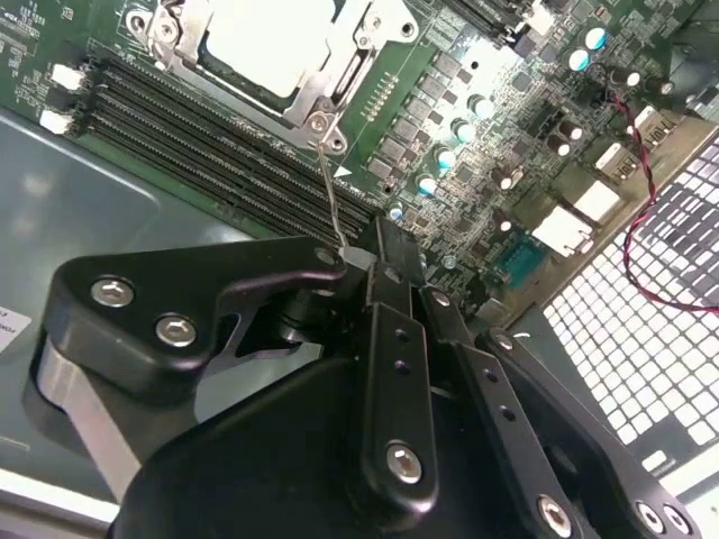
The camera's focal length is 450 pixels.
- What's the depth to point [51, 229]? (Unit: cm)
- The camera is 22.3 centimetres from point [51, 229].
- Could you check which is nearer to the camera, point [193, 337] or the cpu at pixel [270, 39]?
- Point [193, 337] is the nearer one.
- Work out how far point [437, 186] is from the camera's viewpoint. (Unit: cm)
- About 21.9 centimetres.
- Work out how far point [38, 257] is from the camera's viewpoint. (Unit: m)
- I'd estimate 0.238 metres.
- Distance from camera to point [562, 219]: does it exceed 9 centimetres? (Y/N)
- Y
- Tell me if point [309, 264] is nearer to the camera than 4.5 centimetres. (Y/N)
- N
